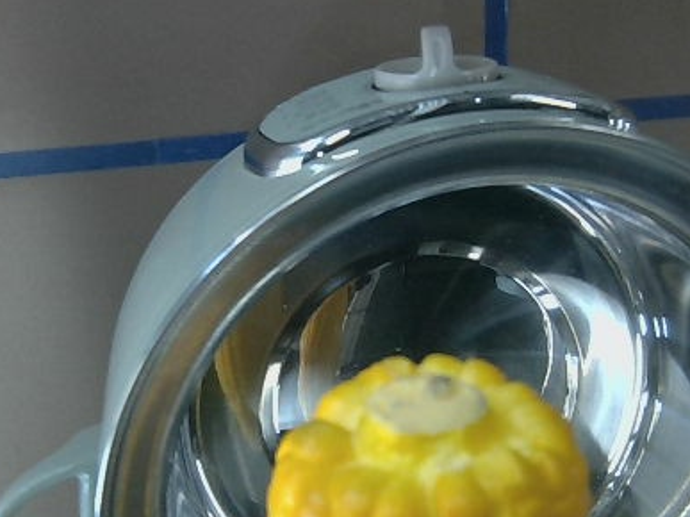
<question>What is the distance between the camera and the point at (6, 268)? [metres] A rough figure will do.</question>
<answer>0.34</answer>
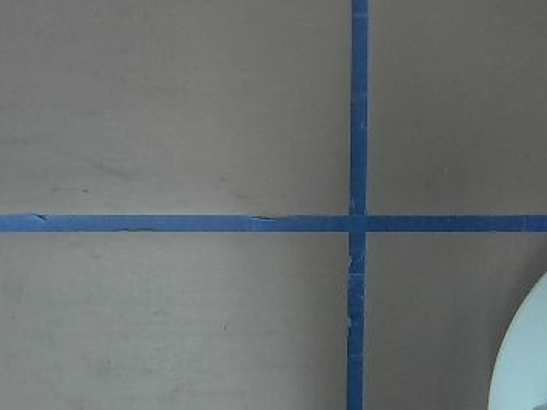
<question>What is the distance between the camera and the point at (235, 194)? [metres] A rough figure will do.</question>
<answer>0.42</answer>
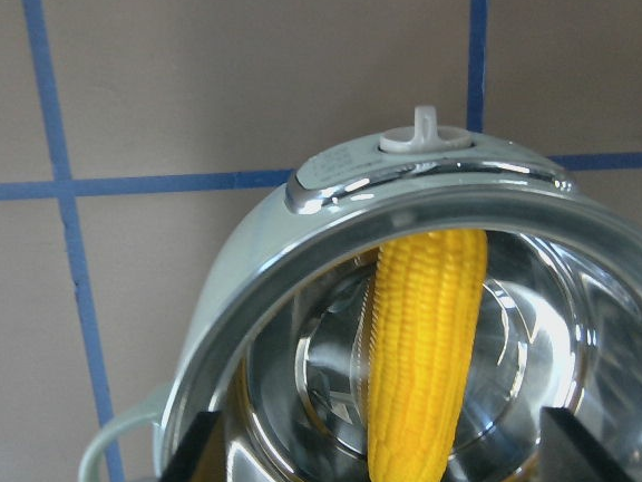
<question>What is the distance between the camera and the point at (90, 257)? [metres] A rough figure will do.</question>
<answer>0.31</answer>
